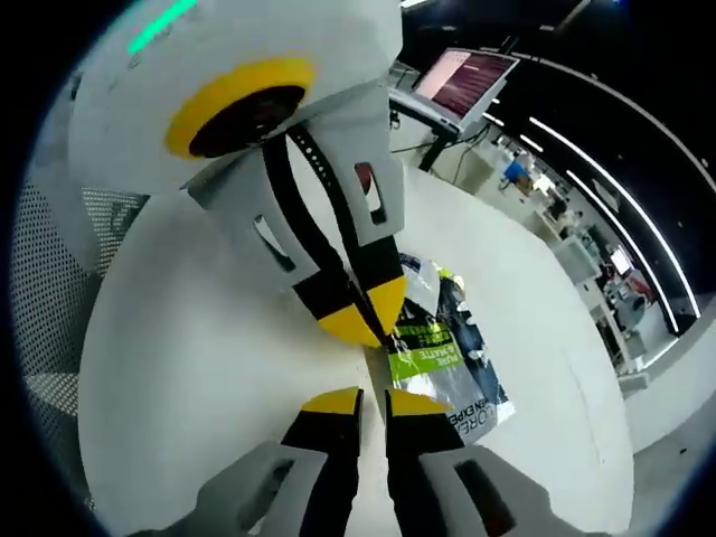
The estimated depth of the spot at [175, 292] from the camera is 107 mm.
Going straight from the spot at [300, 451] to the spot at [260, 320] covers 93 mm.
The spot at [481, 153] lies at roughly 2688 mm from the camera.
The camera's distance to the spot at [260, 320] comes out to 127 mm.
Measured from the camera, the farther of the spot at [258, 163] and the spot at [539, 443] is the spot at [539, 443].
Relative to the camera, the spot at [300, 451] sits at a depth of 50 mm.
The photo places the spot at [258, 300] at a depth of 135 mm.
